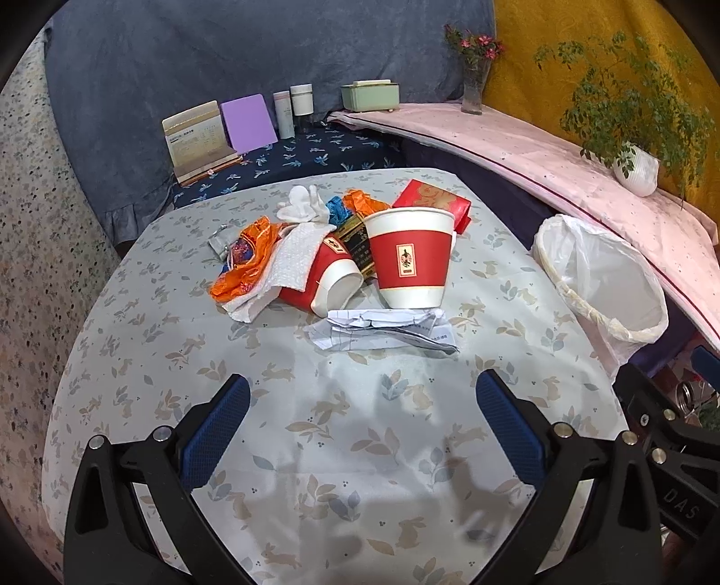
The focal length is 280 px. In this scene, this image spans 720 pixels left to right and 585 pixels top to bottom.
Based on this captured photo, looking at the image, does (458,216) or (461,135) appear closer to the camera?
(458,216)

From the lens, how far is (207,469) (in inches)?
2.54

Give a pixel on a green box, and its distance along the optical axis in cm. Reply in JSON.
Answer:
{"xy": [371, 95], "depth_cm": 75.6}

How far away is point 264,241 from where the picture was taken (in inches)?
10.52

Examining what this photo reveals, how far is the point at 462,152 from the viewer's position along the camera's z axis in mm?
511

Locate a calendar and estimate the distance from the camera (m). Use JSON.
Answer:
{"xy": [200, 139], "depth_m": 0.680}

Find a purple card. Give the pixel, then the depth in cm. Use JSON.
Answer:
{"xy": [249, 124], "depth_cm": 75.1}

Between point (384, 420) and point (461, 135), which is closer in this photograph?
point (384, 420)

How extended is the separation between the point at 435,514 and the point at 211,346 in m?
0.233

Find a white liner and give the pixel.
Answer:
[607, 283]

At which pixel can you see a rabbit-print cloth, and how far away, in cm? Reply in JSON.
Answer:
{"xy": [315, 427], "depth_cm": 17.8}

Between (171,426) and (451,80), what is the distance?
1.420 m

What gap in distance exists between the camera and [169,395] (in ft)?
0.633

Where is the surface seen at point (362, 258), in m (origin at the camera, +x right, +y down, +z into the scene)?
(0.001, -0.033, 0.269)

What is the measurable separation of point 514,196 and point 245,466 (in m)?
0.699

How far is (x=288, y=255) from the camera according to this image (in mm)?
230

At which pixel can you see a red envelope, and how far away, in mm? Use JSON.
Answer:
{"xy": [432, 200], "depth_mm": 321}

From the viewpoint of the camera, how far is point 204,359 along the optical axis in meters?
0.221

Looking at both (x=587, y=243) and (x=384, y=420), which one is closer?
(x=384, y=420)

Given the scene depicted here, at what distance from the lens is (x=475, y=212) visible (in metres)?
0.363

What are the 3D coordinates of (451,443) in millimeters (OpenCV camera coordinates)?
(62, 104, 162)

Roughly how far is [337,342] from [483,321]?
0.432 feet

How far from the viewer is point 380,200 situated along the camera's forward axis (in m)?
0.395
